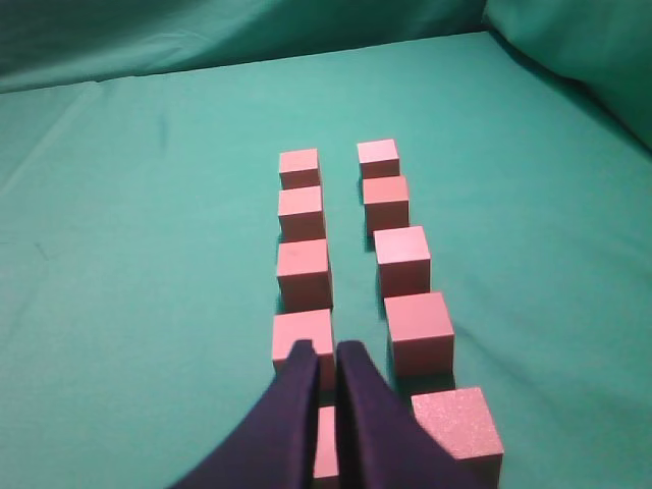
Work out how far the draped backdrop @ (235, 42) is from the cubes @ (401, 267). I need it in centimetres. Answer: 50 centimetres
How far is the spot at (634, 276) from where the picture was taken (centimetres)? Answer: 29 centimetres
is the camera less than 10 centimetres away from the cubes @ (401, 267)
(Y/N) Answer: N
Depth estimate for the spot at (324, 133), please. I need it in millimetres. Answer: 472 millimetres
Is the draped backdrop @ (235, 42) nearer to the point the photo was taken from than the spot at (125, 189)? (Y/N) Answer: N
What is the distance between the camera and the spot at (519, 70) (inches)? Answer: 21 inches
